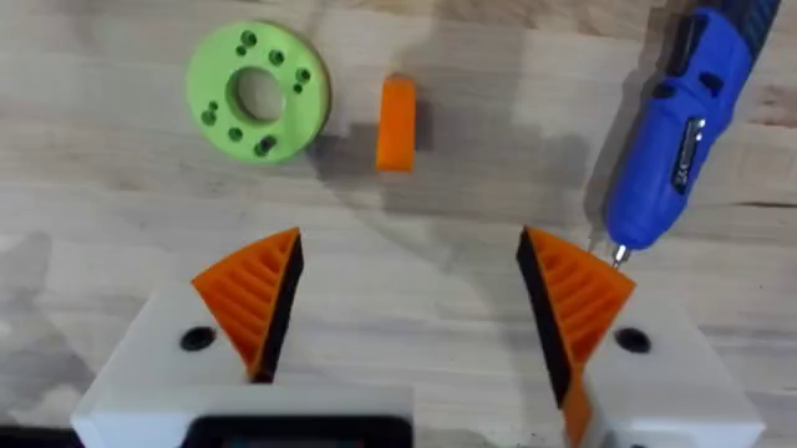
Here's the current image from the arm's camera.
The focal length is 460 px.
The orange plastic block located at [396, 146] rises 3.5 in from the table.
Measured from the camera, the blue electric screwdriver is 10.7 in away.
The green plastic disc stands 0.9 in high.
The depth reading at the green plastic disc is 11.7 in.
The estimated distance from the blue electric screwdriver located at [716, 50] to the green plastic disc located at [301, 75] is 10.0 in.
